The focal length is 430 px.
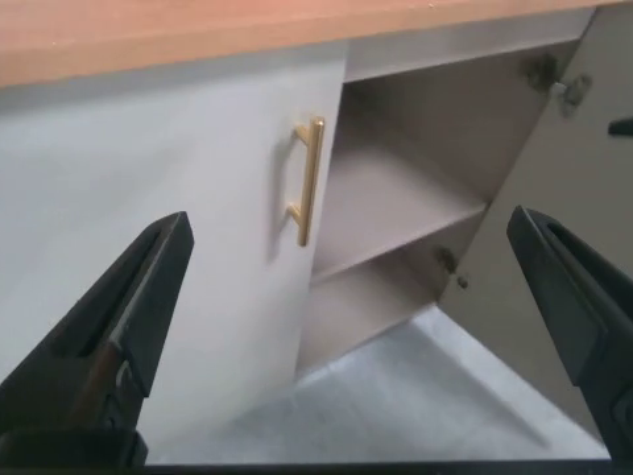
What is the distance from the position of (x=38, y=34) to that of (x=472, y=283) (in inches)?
31.74

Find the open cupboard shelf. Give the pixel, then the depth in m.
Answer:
(394, 198), 0.747 m

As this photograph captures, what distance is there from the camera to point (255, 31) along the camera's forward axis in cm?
27.6

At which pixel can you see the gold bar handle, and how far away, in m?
(311, 174), 0.384 m

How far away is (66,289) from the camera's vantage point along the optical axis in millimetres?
359

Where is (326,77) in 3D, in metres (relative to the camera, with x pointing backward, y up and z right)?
(-0.354, 0.131, 0.008)

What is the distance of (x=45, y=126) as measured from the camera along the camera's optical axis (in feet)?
0.866

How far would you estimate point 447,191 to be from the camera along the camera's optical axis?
0.777 metres

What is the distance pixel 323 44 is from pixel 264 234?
0.202 m

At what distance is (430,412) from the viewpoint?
903mm

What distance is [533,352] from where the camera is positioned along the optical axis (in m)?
0.815

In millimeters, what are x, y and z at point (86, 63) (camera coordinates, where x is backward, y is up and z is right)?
(-238, 96, -127)

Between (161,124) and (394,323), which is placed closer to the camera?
(161,124)

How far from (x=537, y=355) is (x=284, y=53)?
755 millimetres

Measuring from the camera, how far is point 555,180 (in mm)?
656

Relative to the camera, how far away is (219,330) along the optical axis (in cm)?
55.5

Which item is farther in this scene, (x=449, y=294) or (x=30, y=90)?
(x=449, y=294)

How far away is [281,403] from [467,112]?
2.147 feet
